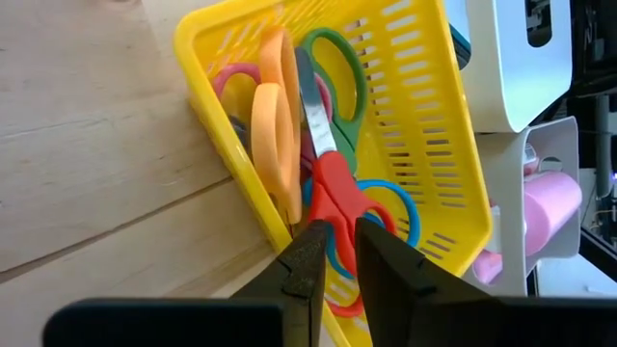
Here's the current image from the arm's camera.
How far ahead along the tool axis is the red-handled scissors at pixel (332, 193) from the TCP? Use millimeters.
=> 23 mm
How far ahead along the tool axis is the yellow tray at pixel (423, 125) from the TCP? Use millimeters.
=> 78 mm
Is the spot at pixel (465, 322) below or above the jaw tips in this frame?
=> Below
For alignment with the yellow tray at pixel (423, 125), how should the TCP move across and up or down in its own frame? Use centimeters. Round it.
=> Right by 5 cm; up by 2 cm
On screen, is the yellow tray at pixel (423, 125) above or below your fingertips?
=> Above
